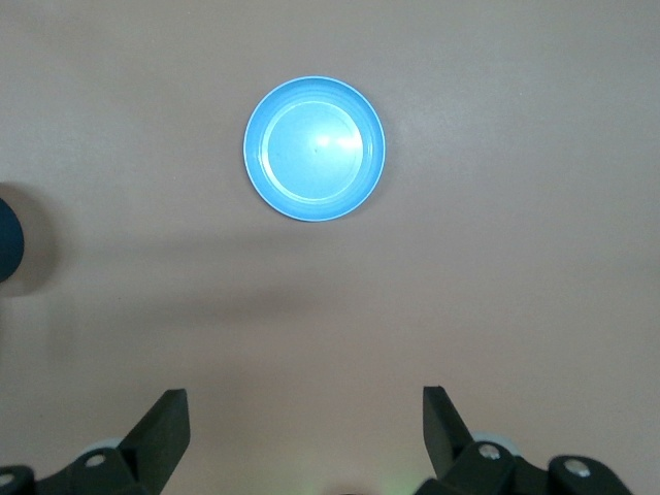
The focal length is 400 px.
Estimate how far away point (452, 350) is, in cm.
62.8
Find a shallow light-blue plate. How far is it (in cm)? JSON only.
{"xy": [315, 138], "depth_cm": 56.4}
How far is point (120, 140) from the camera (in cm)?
57.6
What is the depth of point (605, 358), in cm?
62.9
